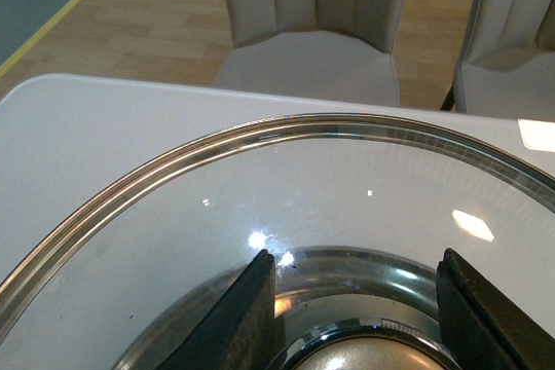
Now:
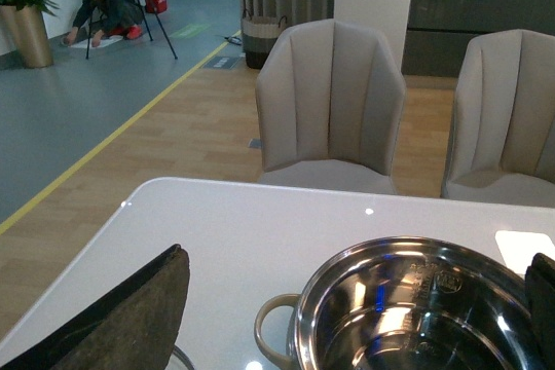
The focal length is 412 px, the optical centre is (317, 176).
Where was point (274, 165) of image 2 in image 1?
[248, 40]
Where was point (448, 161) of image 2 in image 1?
[468, 37]
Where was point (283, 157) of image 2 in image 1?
[257, 29]
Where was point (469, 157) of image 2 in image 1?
[495, 31]
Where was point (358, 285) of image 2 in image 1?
hidden
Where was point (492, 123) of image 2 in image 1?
out of view
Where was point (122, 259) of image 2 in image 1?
out of view
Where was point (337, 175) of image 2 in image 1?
[325, 53]
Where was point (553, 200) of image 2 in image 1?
out of view
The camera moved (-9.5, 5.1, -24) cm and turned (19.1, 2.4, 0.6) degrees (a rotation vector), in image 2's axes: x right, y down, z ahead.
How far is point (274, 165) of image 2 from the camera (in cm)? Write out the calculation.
In image 1: (248, 40)
Lens distortion: small
Without the rotation = (248, 40) rotated by (-19.1, -2.4, -0.6) degrees = (233, 182)
Disparity in x = 233 - 274 = -41 px
Pixels from centre = 233 - 317 = -84 px
Depth = (focal length · move right - pixels from centre · move ahead) / disparity = (412 · (-9.5) - (-84) · (-24)) / (-41) = (-3914 - 2016) / (-41) = -5930 / (-41) = 144.6 cm
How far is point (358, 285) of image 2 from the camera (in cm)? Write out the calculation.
In image 1: hidden, so can't triangulate
Estimated depth ≈ 42.4 cm
